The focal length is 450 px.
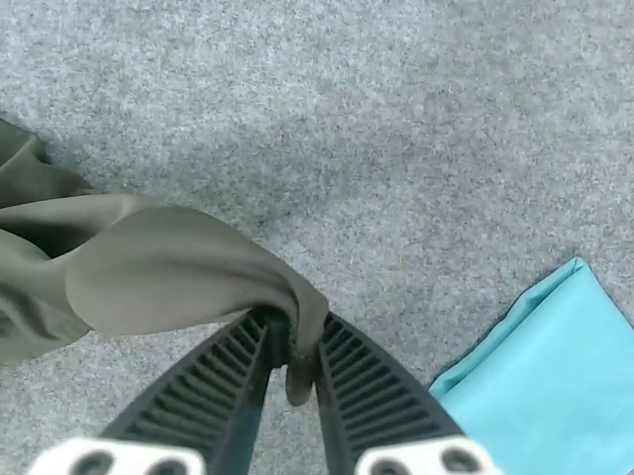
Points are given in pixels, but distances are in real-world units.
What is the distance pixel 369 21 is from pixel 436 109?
0.07 m

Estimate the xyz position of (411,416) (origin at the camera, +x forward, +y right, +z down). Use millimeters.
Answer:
(85, 16, 34)

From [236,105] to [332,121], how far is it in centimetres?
6.1

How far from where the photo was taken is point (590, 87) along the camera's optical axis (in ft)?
1.03

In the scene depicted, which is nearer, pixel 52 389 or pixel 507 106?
pixel 52 389

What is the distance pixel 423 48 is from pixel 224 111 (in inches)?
5.36

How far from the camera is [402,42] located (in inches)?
11.51

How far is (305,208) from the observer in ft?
0.93

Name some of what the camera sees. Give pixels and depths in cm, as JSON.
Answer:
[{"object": "teal shirt", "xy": [556, 366], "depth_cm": 29.1}]

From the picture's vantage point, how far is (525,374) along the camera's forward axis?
28.8 centimetres

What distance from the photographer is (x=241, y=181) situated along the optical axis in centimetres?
27.7

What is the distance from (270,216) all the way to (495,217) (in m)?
0.15

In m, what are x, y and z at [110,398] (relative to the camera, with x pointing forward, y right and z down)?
(0.267, -0.129, 0.095)

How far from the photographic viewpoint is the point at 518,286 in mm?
307

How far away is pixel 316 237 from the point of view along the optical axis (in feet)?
0.94

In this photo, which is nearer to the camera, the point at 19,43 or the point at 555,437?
the point at 19,43

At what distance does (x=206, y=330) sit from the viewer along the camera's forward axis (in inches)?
10.81
